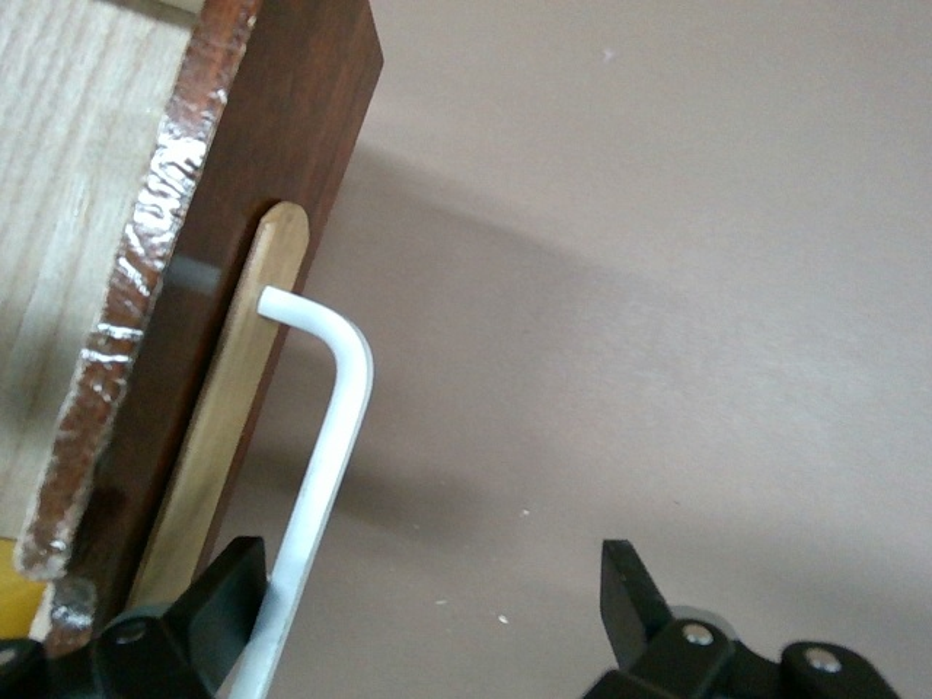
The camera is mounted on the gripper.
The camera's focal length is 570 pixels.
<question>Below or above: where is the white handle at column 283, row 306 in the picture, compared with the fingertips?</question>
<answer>Above</answer>
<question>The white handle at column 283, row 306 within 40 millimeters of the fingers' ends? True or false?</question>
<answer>False</answer>
